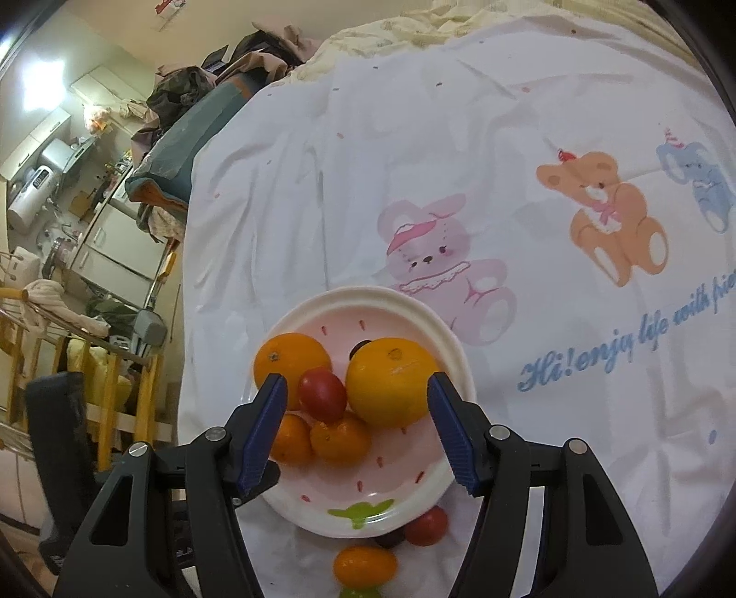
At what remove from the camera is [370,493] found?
17.6 cm

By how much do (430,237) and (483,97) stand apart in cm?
22.2

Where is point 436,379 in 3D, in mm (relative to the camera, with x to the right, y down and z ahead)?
(31, 29, 107)

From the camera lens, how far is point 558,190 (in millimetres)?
179

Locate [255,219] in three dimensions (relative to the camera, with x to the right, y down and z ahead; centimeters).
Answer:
(-14.2, -12.2, 36.5)

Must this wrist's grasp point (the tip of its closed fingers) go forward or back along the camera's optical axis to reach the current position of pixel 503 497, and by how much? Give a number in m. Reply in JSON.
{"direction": "back", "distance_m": 0.079}

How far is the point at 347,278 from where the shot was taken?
260mm

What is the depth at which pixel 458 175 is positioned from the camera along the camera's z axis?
0.788 ft

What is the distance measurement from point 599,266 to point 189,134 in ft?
2.050

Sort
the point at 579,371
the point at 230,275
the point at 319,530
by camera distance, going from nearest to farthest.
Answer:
the point at 579,371
the point at 319,530
the point at 230,275

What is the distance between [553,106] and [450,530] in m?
0.414

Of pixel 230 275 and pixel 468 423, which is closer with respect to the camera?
pixel 468 423

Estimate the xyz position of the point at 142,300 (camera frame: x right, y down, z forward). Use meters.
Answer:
(-1.795, -0.057, 1.883)

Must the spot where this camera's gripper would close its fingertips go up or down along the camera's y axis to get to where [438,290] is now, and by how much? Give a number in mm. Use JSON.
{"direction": "up", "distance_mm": 49}

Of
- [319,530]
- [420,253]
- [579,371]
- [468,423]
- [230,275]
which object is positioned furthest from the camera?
[230,275]

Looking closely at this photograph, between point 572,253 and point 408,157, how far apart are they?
20.6 centimetres

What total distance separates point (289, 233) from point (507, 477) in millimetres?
320

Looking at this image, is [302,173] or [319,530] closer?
[319,530]

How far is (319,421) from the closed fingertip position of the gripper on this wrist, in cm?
7.7

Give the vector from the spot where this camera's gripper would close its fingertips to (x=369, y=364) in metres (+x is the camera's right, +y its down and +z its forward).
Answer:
(0.007, -0.001, 0.045)

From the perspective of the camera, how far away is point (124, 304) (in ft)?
5.538

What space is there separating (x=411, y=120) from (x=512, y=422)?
0.351 metres

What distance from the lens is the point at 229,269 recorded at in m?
0.342

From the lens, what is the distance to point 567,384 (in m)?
0.135

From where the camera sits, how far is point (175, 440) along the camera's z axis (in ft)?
3.697

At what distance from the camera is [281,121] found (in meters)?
0.458

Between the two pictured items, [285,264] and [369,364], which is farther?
[285,264]
